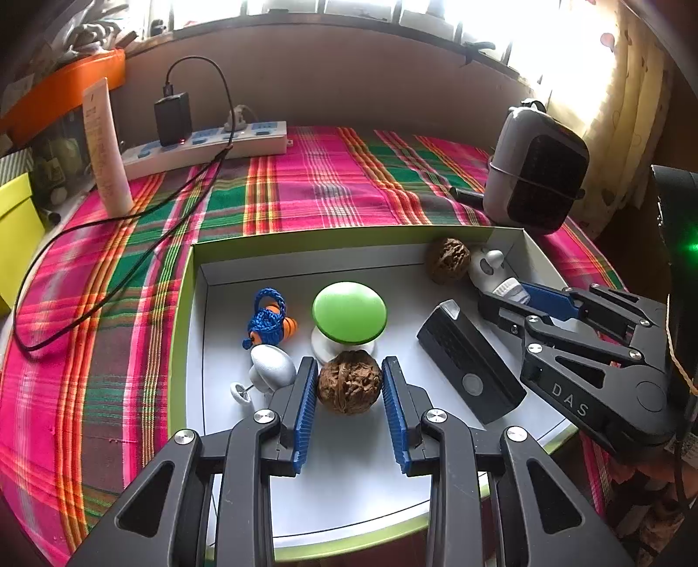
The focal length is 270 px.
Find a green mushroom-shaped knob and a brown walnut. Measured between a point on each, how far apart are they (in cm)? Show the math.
Green mushroom-shaped knob: pixel (349, 312), depth ≈ 11.7 cm
Brown walnut: pixel (347, 383), depth ≈ 10.5 cm
Difference across the image ≈ 2.8 cm
Depth difference = 11.7 - 10.5 = 1.2 cm
Total distance = √(difference across the image² + depth difference²) = √(2.8² + 1.2²) = 3.0 cm
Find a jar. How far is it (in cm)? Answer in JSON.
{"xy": [510, 289], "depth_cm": 15.0}
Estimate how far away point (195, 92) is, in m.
0.31
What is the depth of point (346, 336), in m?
0.11
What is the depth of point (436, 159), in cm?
34.6
